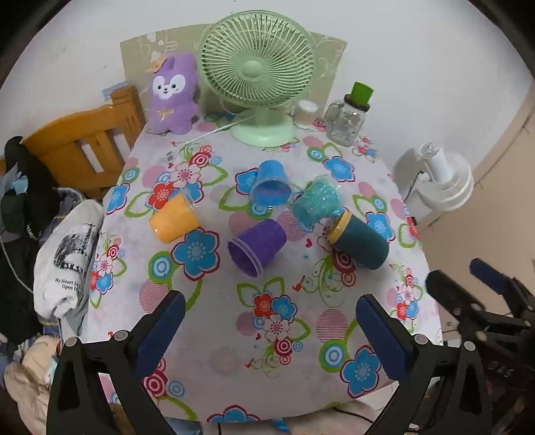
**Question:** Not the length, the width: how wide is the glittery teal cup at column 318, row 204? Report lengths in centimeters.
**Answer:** around 6.3 cm

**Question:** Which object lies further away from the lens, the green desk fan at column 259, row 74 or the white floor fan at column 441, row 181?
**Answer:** the white floor fan

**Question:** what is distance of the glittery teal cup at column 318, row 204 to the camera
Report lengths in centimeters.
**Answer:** around 34.0 cm

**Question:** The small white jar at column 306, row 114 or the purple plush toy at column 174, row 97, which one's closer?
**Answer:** the purple plush toy

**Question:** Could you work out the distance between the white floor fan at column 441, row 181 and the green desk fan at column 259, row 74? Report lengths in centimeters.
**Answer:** around 76.7 cm

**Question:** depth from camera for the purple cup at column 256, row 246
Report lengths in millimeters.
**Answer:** around 275 mm

